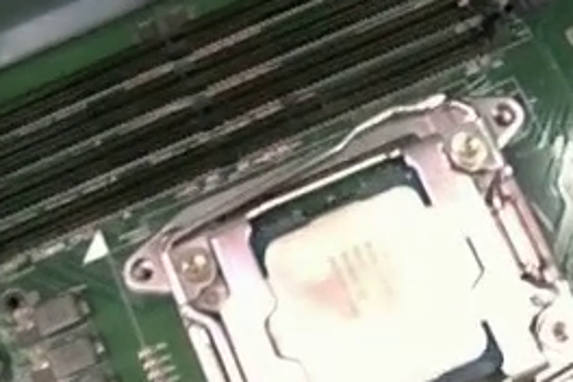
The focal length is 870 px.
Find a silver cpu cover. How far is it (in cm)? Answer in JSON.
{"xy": [378, 309], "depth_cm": 19.3}
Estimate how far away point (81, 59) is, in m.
0.22
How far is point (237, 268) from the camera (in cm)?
20.0
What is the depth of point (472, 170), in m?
0.20
